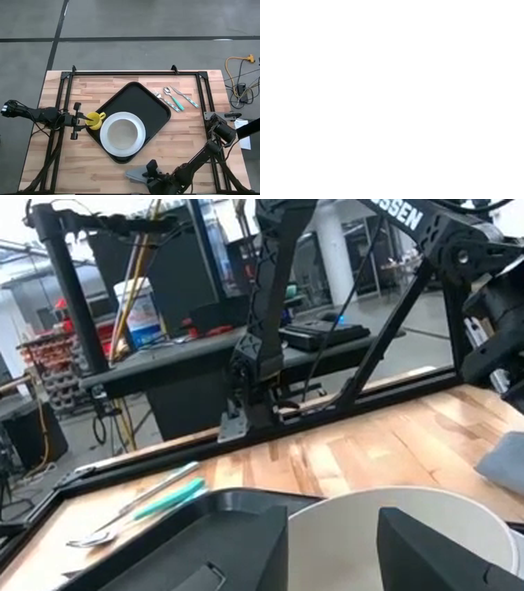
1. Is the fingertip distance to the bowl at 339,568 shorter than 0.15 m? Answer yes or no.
no
